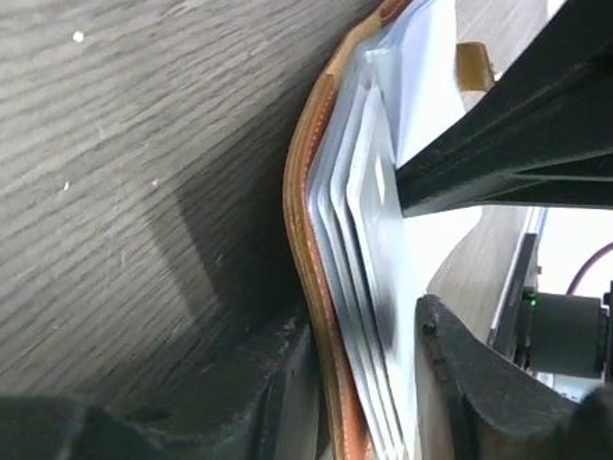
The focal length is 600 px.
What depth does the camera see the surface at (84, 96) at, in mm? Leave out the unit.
90

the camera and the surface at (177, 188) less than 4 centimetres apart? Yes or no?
no

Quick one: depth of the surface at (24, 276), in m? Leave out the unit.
0.084

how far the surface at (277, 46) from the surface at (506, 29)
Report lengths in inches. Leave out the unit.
11.7

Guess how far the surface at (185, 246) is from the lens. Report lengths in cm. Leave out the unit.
11.2

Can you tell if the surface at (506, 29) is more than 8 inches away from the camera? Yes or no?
yes

